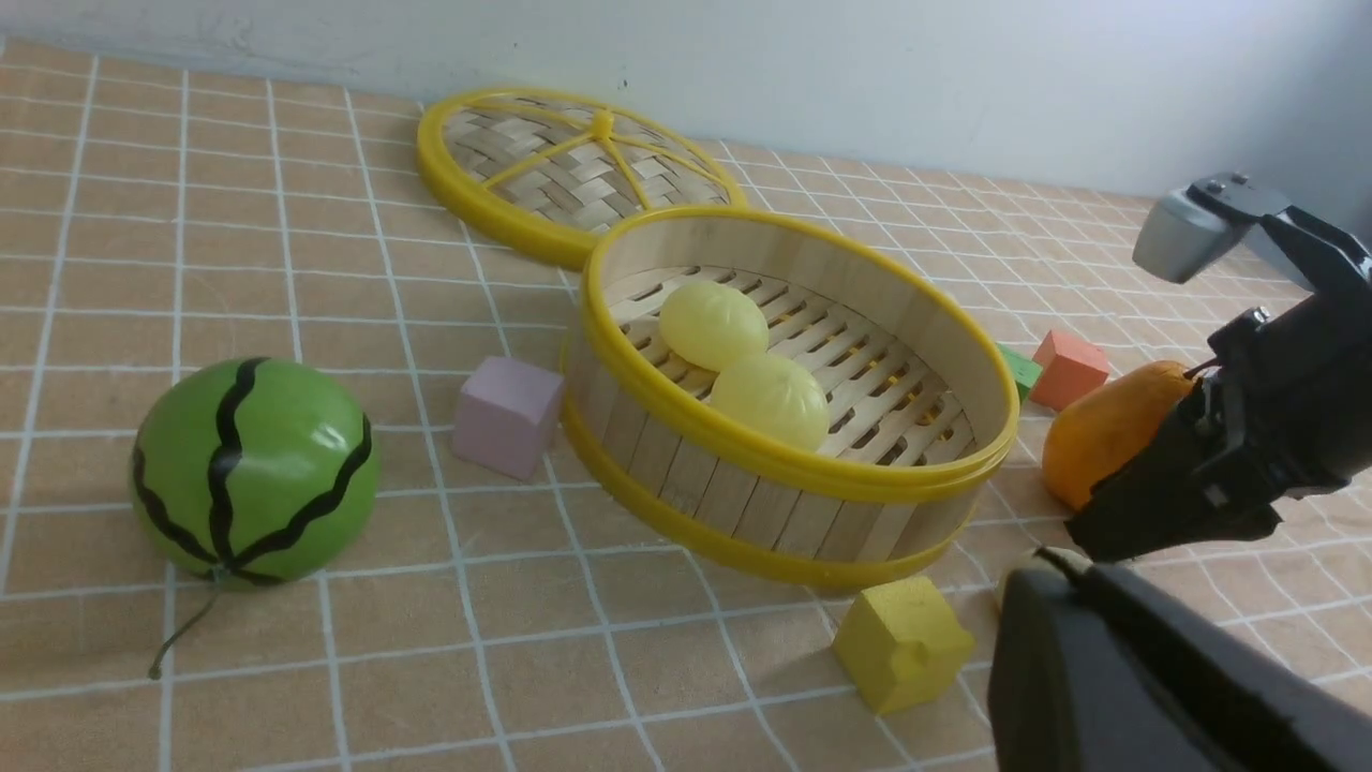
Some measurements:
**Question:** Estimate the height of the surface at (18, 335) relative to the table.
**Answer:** Roughly 0.0cm.

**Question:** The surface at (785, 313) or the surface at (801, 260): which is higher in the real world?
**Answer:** The surface at (801, 260).

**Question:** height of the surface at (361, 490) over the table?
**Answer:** Roughly 4.7cm.

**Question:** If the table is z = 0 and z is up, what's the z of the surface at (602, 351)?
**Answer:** Roughly 5.5cm.

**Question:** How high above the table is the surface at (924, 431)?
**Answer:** Roughly 2.8cm.

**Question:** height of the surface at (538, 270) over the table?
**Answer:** Roughly 0.0cm.

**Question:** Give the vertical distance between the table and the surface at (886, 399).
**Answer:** Roughly 2.4cm.

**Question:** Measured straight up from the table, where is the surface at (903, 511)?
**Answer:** Roughly 4.4cm.

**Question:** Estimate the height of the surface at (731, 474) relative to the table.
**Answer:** Roughly 4.4cm.

